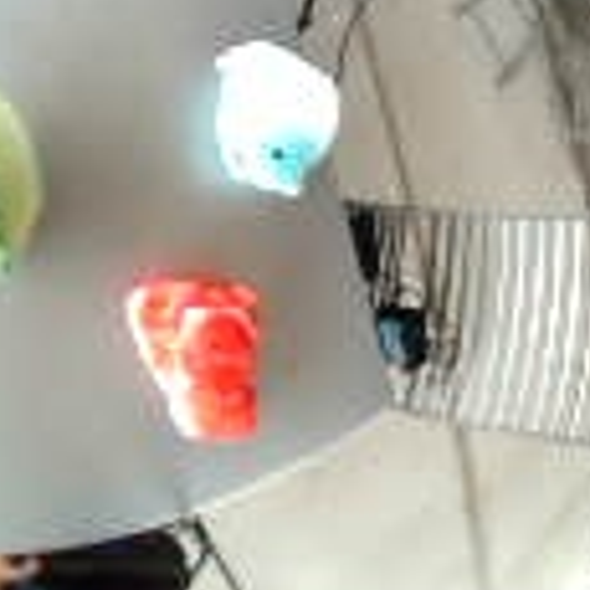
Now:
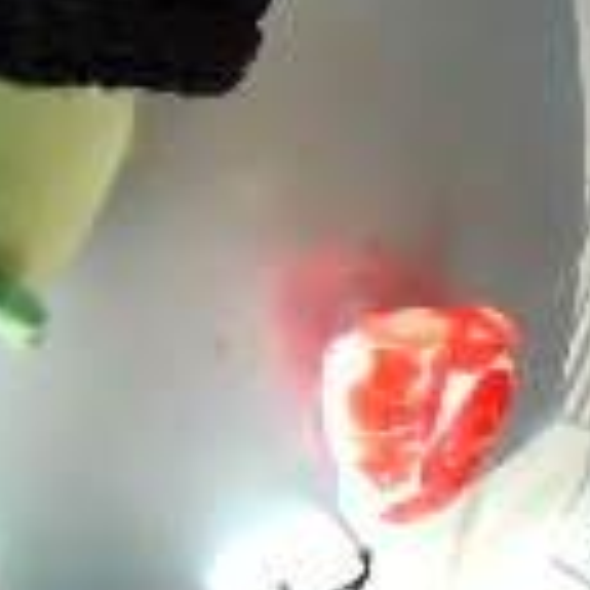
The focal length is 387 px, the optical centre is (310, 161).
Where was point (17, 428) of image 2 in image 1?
[10, 366]
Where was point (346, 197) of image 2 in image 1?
[156, 242]
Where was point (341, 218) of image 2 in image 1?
[155, 252]
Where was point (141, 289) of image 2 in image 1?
[65, 288]
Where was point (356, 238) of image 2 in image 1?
[165, 262]
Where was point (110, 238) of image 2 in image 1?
[51, 266]
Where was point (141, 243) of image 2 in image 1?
[64, 268]
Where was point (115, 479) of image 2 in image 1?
[58, 398]
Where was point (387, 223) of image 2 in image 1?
[182, 253]
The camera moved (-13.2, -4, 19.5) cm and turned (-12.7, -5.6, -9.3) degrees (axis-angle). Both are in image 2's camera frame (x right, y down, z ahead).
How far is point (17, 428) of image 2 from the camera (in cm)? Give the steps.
Same point in image 1: (10, 366)
Lens distortion: too large to triangulate
Depth by eye ≈ 11.7 cm
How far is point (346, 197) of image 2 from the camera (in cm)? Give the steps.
Same point in image 1: (156, 242)
Lens distortion: too large to triangulate
Depth by eye ≈ 17.3 cm
